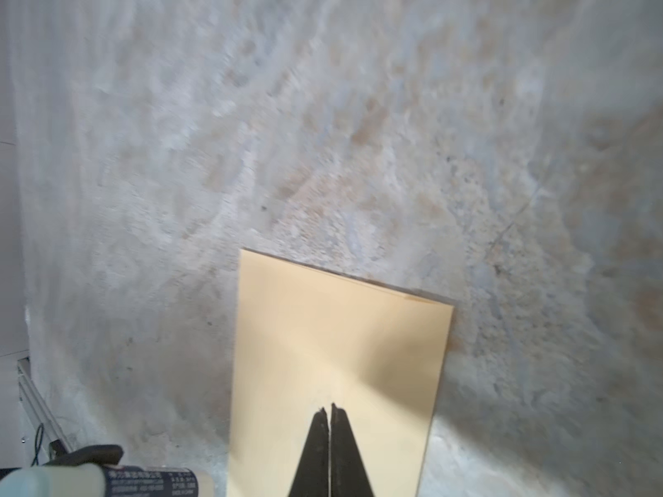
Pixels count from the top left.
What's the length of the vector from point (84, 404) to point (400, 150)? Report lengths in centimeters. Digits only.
43.1

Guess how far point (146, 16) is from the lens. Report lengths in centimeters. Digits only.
19.3

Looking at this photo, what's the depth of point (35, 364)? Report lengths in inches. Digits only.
16.8

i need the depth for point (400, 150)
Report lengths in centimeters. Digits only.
10.5

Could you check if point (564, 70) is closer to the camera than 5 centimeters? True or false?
false

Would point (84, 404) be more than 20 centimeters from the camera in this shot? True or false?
true

